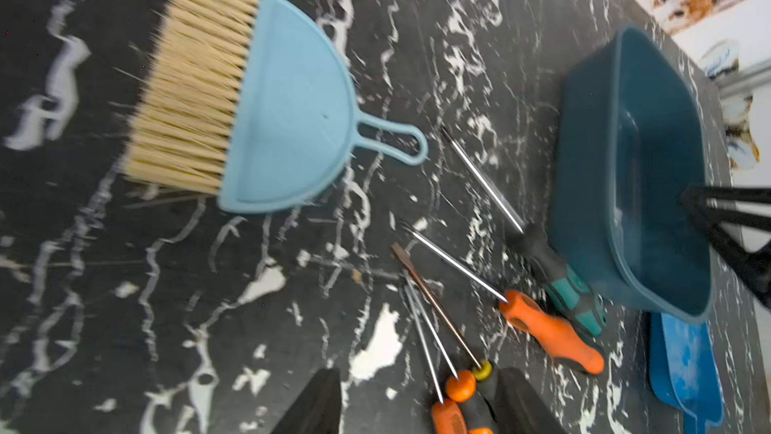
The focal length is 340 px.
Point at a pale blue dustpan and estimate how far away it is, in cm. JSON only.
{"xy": [296, 135], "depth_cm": 19.3}
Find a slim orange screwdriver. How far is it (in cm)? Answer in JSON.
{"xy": [461, 385], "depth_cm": 21.0}
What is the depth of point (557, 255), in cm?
26.5
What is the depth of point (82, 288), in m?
0.139
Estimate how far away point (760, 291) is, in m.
0.231
